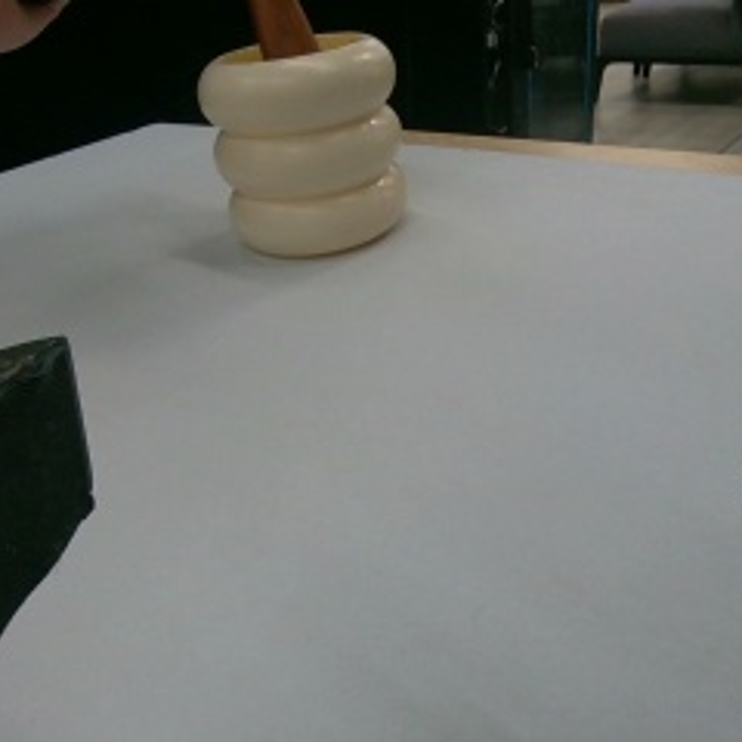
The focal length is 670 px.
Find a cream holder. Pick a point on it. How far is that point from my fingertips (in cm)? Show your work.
Where the fingertips would meet: pixel (422, 422), depth ≈ 11.2 cm
Cream holder: pixel (301, 115), depth ≈ 32.0 cm
Forward = object depth - fingertip depth = 32.0 - 11.2 = 20.8 cm
Right of the fingertips ≈ -4.1 cm
Down from the fingertips ≈ -13.1 cm
Total distance = √(forward² + right² + down²) = √(20.8² + (-4.1)² + (-13.1)²) = 24.9 cm
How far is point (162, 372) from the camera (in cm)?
28.6
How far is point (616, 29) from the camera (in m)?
2.962
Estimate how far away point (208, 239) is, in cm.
41.4
